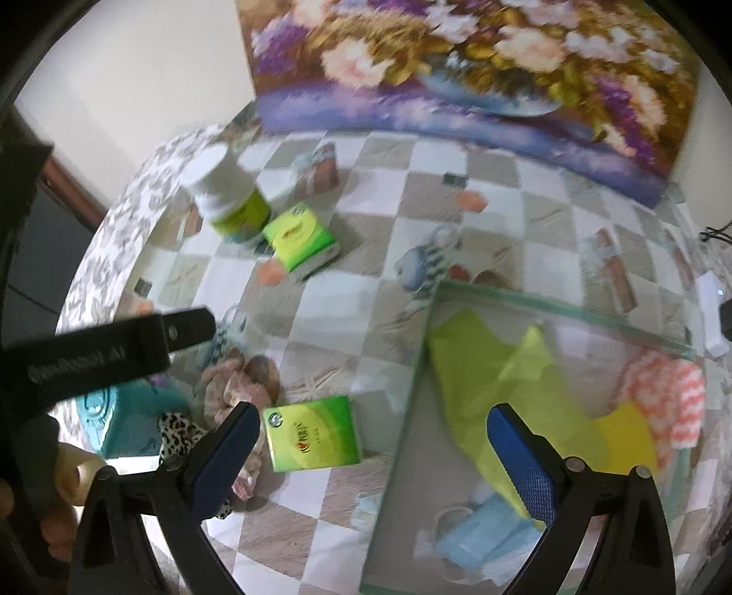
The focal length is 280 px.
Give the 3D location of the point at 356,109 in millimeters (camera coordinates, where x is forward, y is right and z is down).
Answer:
(281, -19, -270)

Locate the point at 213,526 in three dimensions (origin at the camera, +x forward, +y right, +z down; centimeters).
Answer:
(17.1, -14.0, 18.1)

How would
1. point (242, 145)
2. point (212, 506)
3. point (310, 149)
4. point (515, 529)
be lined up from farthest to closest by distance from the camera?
point (242, 145) > point (310, 149) > point (515, 529) > point (212, 506)

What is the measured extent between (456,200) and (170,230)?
34.1 cm

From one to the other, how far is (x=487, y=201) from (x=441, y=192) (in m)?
0.047

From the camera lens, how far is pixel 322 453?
169 mm

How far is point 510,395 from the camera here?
0.169m

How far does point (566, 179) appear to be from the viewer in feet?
0.809

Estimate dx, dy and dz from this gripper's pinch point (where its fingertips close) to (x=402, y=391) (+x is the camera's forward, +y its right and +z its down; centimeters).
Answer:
(6.9, 2.2, 1.3)

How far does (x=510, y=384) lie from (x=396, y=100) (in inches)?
12.92

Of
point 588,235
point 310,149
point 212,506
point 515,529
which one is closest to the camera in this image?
point 212,506

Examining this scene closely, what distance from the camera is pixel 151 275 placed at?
0.262 meters

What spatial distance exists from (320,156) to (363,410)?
28.9cm

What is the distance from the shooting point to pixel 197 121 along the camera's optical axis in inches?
15.39

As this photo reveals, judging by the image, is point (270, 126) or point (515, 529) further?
point (270, 126)

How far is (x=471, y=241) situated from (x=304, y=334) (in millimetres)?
165

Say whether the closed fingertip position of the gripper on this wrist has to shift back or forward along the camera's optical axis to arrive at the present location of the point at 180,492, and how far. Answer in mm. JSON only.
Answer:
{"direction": "back", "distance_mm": 77}

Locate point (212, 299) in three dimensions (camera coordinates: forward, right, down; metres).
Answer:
(0.246, -0.157, -0.023)

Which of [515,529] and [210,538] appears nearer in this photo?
[515,529]

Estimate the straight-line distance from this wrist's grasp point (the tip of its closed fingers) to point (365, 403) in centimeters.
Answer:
7.4

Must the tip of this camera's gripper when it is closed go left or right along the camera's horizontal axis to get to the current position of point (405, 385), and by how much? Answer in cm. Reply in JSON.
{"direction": "right", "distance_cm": 2.4}

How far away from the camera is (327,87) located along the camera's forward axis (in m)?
0.259

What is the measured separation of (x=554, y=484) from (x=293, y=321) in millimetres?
211

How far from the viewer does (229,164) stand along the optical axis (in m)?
0.178

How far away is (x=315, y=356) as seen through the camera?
215 millimetres

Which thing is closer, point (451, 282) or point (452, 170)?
point (451, 282)

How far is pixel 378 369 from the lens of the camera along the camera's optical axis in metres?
0.206
